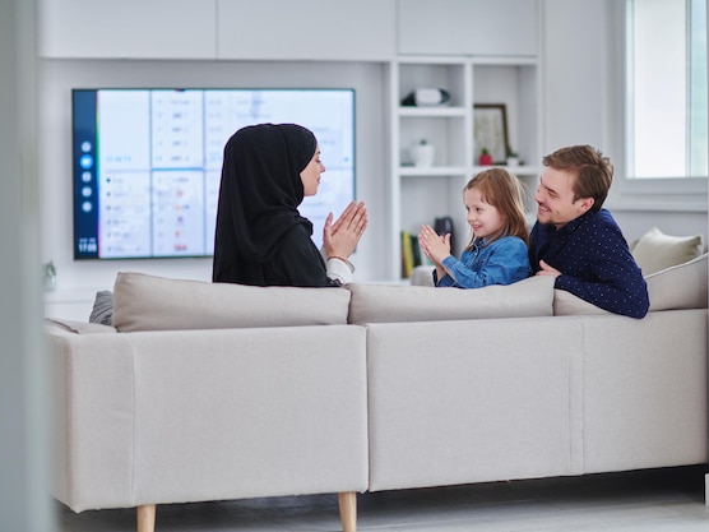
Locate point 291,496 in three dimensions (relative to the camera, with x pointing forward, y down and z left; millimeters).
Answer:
(4112, 769, 210)

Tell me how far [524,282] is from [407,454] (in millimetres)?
649

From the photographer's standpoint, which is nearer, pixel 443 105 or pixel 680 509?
pixel 680 509

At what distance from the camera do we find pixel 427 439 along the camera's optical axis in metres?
3.53

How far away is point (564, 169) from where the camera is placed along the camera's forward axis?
3851 millimetres

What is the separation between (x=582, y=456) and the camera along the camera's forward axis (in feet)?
12.1

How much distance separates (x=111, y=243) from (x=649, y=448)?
4.05 metres

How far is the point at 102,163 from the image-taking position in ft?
23.0

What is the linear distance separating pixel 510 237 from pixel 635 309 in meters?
0.45

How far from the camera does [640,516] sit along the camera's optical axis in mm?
3716

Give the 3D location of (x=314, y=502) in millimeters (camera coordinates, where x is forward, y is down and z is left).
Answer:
(4000, 765, 130)

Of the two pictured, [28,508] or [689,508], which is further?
[689,508]

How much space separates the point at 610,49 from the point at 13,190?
6035 millimetres

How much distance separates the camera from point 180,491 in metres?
3.32

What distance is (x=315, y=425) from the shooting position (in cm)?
343

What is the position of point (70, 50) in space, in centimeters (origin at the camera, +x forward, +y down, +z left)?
(674, -118, 155)

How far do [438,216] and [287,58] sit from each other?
1.44 m

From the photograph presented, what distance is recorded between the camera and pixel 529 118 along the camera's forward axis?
24.9 feet

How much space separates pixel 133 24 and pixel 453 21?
1.86 m

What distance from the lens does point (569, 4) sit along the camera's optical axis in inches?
282

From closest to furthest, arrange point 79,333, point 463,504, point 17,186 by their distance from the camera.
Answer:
point 17,186 → point 79,333 → point 463,504

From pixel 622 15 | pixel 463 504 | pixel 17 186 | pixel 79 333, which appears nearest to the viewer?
pixel 17 186

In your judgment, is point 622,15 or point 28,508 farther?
point 622,15
